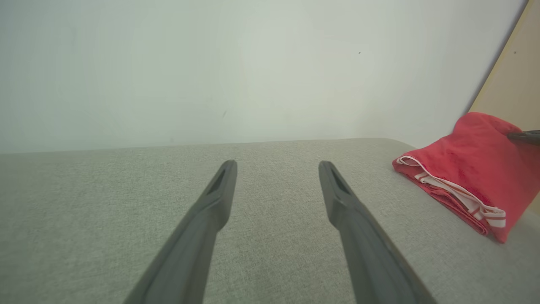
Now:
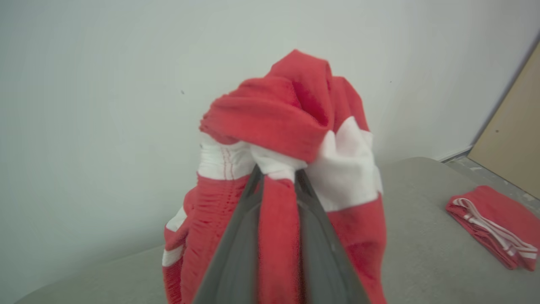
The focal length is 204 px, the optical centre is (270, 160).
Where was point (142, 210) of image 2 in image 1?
[48, 114]
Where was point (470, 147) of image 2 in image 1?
hidden
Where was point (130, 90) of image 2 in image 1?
out of view
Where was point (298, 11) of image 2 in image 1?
out of view
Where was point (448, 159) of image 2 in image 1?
hidden
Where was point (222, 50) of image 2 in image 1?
out of view
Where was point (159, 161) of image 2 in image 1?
[82, 50]
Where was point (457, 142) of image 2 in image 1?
hidden
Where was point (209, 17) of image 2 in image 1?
out of view
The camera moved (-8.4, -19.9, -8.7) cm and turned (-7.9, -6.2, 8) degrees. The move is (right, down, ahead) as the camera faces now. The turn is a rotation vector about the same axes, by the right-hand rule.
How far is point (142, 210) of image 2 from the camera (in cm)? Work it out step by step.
Same point in image 1: (48, 114)
Lens distortion: too large to triangulate
Depth by eye ≈ 47.4 cm
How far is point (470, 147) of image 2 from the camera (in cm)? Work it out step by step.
Same point in image 1: hidden, so can't triangulate
Depth by eye ≈ 111.1 cm
